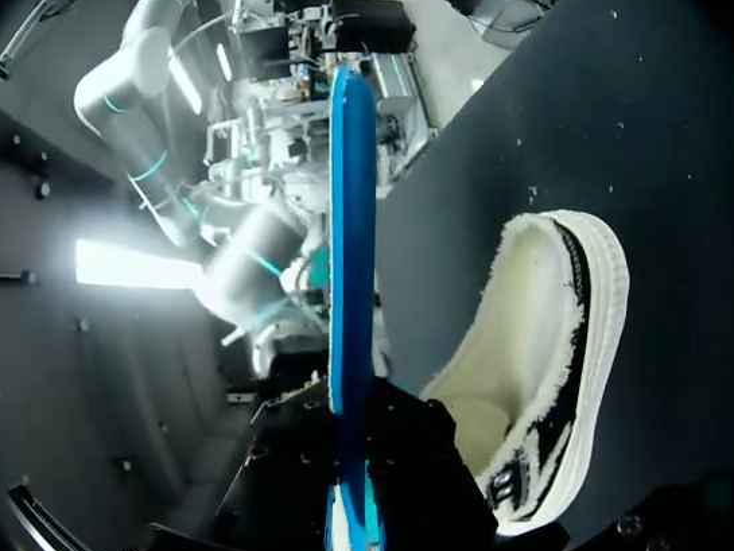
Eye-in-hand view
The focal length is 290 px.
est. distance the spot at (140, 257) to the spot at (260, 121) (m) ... 1.60
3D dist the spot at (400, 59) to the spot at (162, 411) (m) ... 4.36
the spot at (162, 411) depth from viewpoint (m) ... 2.57
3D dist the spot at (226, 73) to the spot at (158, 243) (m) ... 3.71
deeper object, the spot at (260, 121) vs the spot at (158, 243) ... spot at (158, 243)
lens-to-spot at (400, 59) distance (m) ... 1.55
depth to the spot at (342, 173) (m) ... 0.07
